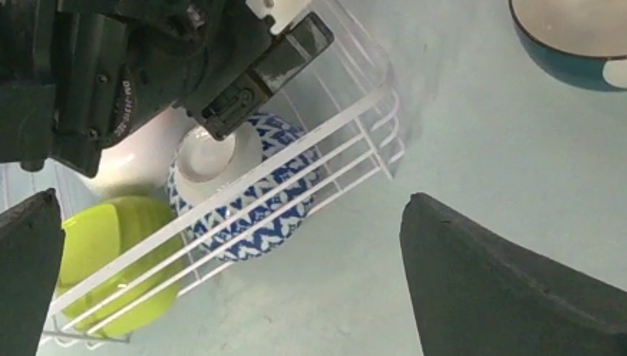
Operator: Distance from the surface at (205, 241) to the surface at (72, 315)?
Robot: 10.5 cm
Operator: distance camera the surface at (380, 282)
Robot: 41.3 cm
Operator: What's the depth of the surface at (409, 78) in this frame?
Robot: 47.5 cm
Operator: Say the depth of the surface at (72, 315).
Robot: 41.7 cm
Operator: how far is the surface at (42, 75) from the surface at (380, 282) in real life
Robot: 26.0 cm
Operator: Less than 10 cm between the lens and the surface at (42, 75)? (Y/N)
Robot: N
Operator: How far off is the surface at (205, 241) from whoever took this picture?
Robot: 43.2 cm
